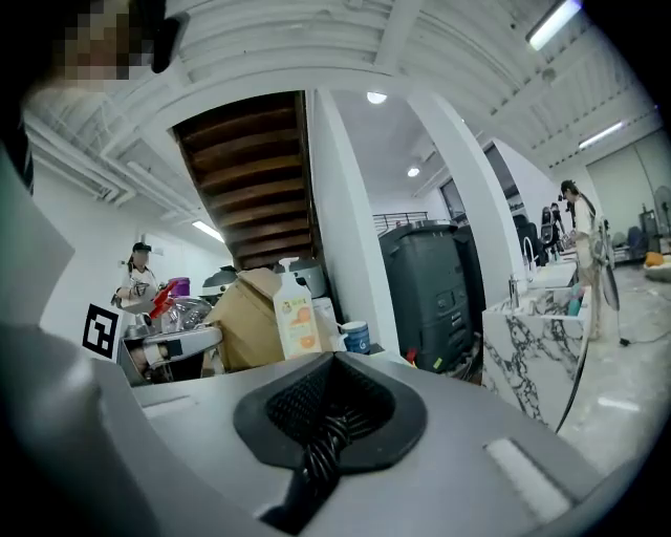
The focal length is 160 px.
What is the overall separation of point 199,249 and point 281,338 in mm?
3812

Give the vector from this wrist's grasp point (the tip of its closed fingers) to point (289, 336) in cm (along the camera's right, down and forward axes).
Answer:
(-10.6, 10.9, 26.2)

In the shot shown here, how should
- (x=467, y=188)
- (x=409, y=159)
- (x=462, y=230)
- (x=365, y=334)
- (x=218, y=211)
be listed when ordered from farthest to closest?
(x=409, y=159) → (x=218, y=211) → (x=462, y=230) → (x=467, y=188) → (x=365, y=334)

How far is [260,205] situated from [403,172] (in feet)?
18.500

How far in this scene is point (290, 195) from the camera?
1.792 m

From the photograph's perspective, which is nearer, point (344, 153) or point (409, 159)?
point (344, 153)

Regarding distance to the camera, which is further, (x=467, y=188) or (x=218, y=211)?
(x=218, y=211)

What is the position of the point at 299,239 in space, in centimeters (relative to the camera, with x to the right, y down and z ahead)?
(-53.8, -46.5, 229.2)

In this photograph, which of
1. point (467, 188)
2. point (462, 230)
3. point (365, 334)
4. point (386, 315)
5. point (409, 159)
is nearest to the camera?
point (365, 334)

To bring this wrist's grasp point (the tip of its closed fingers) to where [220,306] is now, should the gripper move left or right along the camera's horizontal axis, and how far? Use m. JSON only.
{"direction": "left", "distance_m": 0.352}

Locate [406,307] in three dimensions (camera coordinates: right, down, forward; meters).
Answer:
(0.428, 0.224, 0.899)

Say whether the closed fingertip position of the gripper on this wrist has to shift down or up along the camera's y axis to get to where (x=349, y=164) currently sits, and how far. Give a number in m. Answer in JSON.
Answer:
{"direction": "up", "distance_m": 0.666}

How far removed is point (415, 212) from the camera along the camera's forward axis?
5671 millimetres

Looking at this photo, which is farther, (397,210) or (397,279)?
(397,210)

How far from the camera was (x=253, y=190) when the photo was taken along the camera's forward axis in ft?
5.253

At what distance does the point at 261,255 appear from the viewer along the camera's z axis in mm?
2362

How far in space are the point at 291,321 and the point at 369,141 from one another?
5.247 metres

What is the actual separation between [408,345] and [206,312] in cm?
108.3

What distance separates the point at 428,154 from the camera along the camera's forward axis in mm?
4279

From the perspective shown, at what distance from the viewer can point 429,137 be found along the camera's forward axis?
366.3 centimetres

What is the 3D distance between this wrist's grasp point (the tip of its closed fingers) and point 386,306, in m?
0.687

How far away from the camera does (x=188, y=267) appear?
2.450 m

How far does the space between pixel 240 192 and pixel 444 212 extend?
24.156 feet

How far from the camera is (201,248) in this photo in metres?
2.908

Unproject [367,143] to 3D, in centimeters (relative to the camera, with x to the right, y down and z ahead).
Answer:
(92.6, -371.4, 382.0)

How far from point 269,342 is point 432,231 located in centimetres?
103.3

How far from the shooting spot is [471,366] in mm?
714
